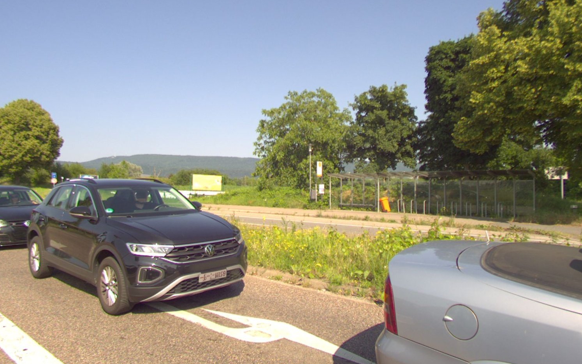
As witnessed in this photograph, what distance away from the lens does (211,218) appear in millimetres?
5374

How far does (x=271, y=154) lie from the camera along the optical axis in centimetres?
3579

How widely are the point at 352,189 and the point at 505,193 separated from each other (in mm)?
10959

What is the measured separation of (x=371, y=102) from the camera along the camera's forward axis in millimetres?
32377

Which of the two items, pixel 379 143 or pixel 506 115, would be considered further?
pixel 379 143

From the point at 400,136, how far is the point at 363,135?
3737 mm

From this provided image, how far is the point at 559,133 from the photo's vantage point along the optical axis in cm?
2106

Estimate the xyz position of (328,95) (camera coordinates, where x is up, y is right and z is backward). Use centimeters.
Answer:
(740, 332, -3432)

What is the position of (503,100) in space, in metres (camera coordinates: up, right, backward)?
(3.79, 10.16, -18.78)

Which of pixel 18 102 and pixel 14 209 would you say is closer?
pixel 14 209

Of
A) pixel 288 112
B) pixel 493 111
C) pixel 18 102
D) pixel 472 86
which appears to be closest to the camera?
pixel 493 111

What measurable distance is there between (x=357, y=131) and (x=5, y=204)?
2661cm

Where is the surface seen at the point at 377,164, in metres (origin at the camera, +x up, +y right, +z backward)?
(1.38, 7.12, -32.07)

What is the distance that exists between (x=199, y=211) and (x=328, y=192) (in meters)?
27.7

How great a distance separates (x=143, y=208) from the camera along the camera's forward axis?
20.4 ft

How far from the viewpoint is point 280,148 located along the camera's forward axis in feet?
113

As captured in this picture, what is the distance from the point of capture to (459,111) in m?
28.3

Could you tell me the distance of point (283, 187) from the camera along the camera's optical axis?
34.5 metres

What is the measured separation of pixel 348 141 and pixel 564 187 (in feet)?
172

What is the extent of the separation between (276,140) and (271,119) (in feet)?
6.77

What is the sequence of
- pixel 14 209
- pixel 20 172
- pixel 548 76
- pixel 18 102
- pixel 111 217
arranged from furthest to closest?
pixel 18 102, pixel 20 172, pixel 548 76, pixel 14 209, pixel 111 217

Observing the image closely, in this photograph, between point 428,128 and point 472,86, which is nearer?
point 472,86

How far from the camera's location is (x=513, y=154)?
31.3 metres
